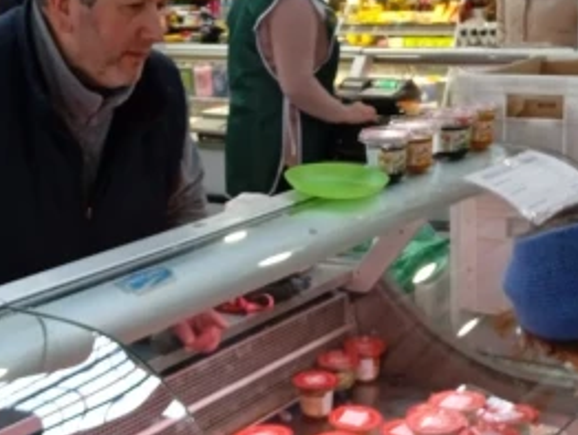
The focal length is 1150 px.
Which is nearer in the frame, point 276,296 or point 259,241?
point 259,241

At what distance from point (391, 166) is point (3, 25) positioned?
0.80 metres

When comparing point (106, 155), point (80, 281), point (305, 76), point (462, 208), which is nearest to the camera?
point (80, 281)

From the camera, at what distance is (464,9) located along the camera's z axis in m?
7.17

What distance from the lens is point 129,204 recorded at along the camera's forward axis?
7.35 ft

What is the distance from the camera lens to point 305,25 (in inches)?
150

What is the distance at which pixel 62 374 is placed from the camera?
1493 mm

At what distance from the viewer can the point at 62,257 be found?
217 centimetres

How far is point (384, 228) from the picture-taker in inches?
83.9

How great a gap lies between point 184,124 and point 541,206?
0.76m

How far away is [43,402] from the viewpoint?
1.46 metres

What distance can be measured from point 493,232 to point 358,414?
24.4 inches

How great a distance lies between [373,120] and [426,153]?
157 centimetres

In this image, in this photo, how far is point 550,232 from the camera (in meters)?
1.36

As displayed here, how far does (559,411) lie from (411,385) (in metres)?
0.31

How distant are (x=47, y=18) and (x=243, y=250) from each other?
1.88 feet

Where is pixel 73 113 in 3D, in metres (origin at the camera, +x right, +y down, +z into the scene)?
(-0.39, -0.19, 2.11)

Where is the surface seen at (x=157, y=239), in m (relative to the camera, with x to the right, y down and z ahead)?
(-0.21, 0.04, 1.87)

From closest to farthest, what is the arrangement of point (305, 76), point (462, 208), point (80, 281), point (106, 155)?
1. point (80, 281)
2. point (106, 155)
3. point (462, 208)
4. point (305, 76)

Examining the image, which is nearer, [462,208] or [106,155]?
[106,155]

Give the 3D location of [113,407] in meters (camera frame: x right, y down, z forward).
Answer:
(-0.23, 0.25, 1.52)

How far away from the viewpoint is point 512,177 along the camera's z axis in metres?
2.46

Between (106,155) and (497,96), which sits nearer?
(106,155)
